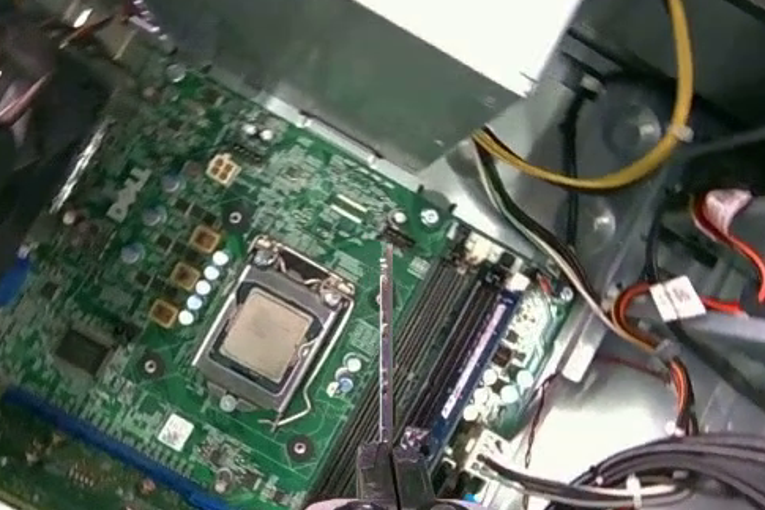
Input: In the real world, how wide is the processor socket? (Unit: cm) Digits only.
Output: 4.9
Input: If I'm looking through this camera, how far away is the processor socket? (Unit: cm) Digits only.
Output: 27.4
